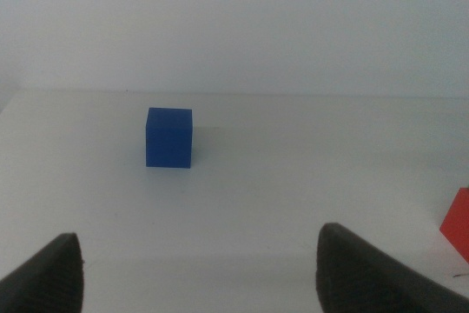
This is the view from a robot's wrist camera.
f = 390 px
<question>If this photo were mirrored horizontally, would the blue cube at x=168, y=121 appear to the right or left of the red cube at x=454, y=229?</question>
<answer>right</answer>
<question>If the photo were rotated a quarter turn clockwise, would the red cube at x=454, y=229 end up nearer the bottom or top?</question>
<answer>bottom</answer>
